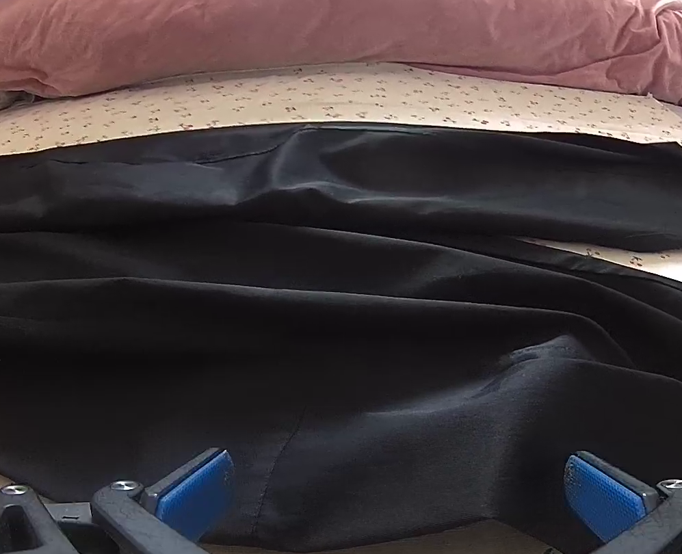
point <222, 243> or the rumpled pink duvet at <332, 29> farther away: the rumpled pink duvet at <332, 29>
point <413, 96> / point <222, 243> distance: 435 millimeters
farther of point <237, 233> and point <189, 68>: point <189, 68>
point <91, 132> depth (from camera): 540 millimeters
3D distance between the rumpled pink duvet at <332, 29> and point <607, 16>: 435 millimeters
